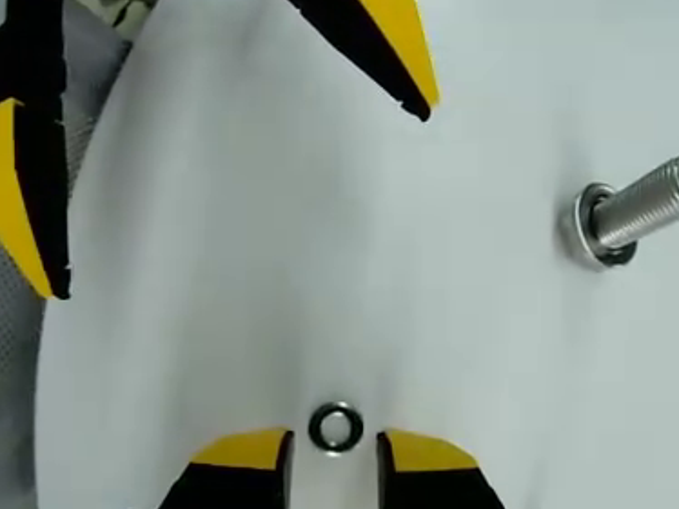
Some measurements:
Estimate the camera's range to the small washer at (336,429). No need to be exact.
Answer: Approximately 5 inches.
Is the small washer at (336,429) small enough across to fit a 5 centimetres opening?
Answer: Yes
